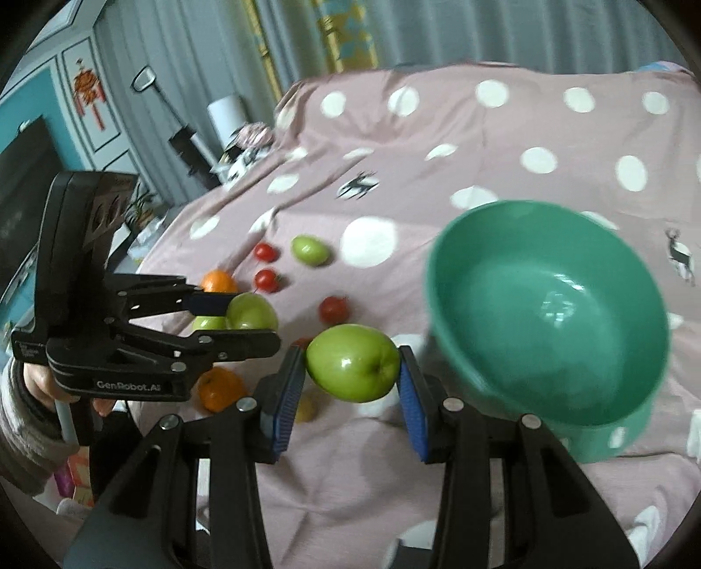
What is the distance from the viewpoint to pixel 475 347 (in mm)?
206

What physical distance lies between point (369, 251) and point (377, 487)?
25.6cm

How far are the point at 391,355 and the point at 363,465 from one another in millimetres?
87

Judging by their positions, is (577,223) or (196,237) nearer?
(577,223)

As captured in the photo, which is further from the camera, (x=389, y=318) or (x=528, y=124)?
(x=528, y=124)

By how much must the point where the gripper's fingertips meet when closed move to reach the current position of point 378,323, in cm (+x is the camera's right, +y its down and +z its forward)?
(2.3, -0.2, 11.7)

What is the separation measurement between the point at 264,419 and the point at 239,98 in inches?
58.17

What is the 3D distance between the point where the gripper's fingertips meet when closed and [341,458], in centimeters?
7.6

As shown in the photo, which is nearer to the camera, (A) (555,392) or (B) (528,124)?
(A) (555,392)

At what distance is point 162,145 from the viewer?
148.6cm

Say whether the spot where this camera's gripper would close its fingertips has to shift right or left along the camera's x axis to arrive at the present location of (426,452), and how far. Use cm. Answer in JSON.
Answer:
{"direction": "right", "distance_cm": 2.0}

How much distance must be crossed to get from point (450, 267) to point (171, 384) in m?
0.203

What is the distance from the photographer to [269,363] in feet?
0.822

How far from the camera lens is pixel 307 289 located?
315mm

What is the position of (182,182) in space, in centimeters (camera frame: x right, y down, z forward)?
(-137.0, -84.2, 174.6)

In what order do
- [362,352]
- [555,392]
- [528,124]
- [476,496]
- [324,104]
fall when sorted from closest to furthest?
[476,496] → [362,352] → [555,392] → [528,124] → [324,104]

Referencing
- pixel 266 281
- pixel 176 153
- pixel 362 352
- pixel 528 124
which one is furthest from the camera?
pixel 176 153

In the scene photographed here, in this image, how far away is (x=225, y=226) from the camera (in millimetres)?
496

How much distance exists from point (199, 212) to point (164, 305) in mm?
493

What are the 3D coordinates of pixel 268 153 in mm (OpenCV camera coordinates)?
(-264, -420, 750)

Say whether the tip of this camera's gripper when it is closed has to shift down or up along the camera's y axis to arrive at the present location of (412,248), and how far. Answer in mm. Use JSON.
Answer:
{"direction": "up", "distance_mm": 79}

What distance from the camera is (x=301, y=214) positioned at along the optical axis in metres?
0.388

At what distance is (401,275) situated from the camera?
0.281 meters

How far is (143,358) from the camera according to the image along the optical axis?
0.310ft

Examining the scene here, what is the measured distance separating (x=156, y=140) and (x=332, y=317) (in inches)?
88.77

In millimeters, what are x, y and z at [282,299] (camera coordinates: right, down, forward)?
(-83, 16, 314)

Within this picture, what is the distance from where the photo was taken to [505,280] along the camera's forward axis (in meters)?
0.239
